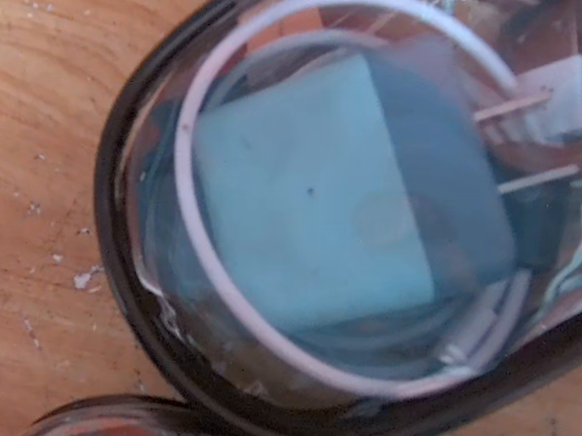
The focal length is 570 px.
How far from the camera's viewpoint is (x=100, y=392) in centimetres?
12.3

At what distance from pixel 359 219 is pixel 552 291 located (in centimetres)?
3.0

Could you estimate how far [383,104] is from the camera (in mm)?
101

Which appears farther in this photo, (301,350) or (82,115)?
(82,115)

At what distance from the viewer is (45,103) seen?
0.447 ft

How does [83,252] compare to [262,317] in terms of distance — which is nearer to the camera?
[262,317]

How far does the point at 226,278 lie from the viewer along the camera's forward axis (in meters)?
0.09

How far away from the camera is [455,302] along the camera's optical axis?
3.79 inches

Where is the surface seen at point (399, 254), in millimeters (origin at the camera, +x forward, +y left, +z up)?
(96, -16, -6)

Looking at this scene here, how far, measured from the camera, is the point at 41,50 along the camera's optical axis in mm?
139

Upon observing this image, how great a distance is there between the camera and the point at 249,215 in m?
0.10

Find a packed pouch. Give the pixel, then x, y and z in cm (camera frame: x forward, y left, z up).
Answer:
(438, 161), at (9.9, -2.2, 0.8)

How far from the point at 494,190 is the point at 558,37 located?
2.5 cm

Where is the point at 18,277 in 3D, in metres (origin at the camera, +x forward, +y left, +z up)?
(0.128, 0.066, -0.013)

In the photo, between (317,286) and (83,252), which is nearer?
(317,286)

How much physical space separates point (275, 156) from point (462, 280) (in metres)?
0.03

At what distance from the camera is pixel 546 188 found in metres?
0.10

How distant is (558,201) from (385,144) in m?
0.03
